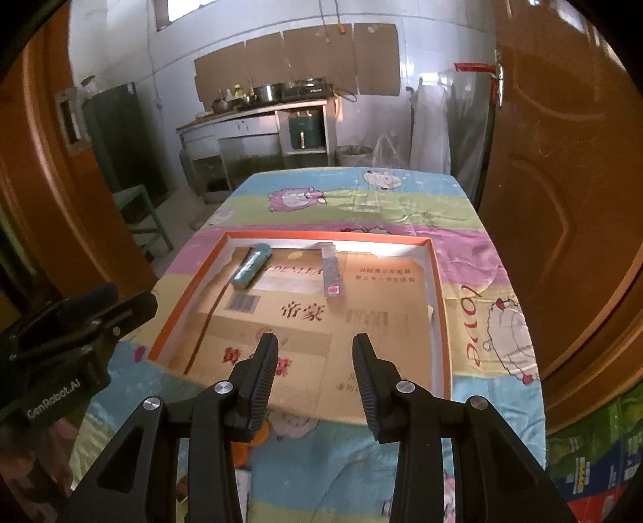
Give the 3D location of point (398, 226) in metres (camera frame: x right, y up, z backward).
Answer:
(0.131, 0.078, -0.378)

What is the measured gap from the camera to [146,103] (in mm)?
1723

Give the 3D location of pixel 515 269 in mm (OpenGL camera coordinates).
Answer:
(631, 19, -605)

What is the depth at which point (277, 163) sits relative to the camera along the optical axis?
179.8cm

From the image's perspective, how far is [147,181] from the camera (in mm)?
2113

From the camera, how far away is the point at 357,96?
1558 millimetres

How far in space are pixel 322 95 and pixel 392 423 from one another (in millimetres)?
1647

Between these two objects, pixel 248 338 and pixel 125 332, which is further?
pixel 248 338

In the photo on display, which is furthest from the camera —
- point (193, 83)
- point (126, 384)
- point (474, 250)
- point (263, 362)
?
point (193, 83)

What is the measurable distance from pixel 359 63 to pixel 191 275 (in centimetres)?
198.6

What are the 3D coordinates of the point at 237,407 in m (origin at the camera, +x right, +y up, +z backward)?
(-0.027, -0.044, -0.071)

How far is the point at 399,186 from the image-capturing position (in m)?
0.485

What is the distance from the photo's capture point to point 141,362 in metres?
0.241

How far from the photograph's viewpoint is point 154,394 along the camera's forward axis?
212 mm

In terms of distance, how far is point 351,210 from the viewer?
421 mm

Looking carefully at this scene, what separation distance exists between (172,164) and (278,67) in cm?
158.0

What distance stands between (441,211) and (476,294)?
0.200 meters

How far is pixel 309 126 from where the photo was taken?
1497mm

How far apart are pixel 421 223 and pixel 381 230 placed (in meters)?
0.075

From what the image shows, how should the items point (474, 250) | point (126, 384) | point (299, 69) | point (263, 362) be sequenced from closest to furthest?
point (263, 362)
point (126, 384)
point (474, 250)
point (299, 69)

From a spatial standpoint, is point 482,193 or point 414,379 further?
point 482,193

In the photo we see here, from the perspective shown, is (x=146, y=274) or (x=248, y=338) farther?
(x=146, y=274)

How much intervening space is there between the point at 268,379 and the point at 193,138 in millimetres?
2074
